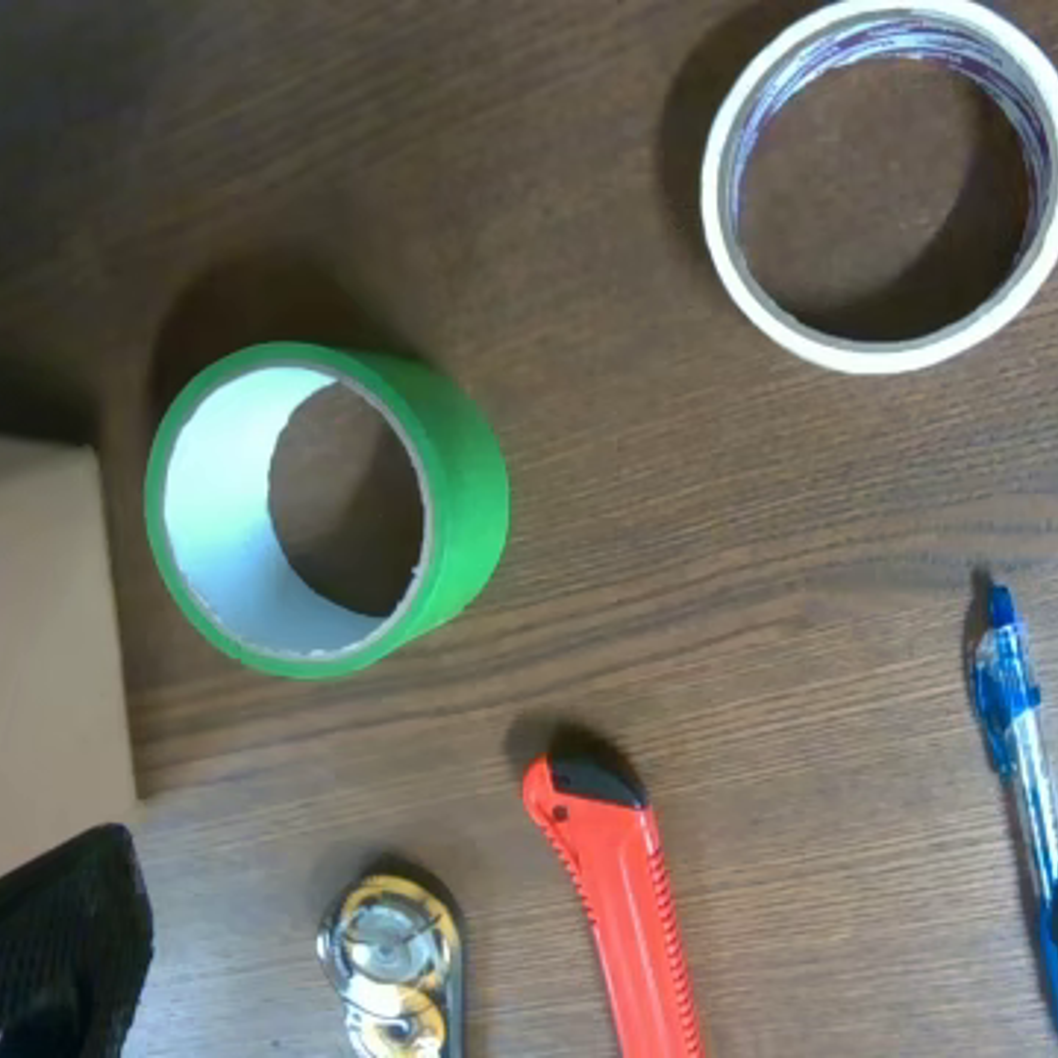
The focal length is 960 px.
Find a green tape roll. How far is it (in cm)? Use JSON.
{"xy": [248, 601], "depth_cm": 27.8}
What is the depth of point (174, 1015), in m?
0.341
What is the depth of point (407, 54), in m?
0.281
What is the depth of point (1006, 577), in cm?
26.1
